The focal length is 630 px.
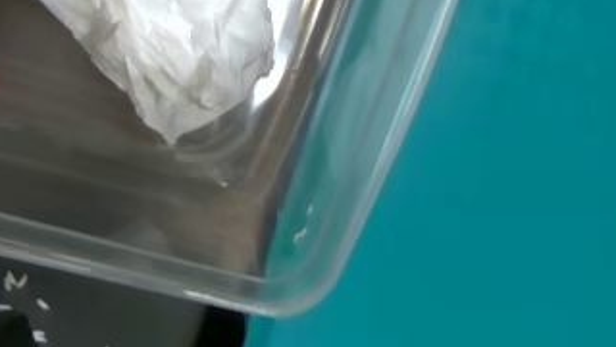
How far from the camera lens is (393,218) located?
0.31 m

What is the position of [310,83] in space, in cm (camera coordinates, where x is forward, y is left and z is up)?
(28.3, -0.2, 4.1)

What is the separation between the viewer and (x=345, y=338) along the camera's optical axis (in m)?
0.32

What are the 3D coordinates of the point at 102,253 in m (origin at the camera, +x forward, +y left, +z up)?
(0.185, 0.059, -0.023)

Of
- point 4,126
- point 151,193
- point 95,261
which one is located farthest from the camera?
point 151,193

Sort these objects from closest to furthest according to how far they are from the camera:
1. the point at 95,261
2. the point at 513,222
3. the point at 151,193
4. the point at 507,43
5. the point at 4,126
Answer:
the point at 95,261 → the point at 4,126 → the point at 151,193 → the point at 507,43 → the point at 513,222

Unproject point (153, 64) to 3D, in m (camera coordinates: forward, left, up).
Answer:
(0.232, 0.057, 0.040)

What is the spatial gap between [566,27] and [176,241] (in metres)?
0.22

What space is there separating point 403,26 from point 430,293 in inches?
6.94

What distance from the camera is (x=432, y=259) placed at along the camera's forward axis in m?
0.32

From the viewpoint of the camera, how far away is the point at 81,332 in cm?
29.0

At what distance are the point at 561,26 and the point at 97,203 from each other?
239 mm

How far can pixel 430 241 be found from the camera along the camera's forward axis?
32.0cm

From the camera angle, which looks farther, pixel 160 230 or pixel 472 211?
pixel 472 211

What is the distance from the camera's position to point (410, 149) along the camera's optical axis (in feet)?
1.00

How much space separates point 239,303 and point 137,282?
3.0cm

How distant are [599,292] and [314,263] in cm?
23.0

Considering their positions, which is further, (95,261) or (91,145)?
(91,145)

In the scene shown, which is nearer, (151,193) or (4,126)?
(4,126)

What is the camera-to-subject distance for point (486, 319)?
33.9 centimetres

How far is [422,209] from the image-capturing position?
0.32 meters

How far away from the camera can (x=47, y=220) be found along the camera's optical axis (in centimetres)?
27.3

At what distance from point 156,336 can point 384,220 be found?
120mm
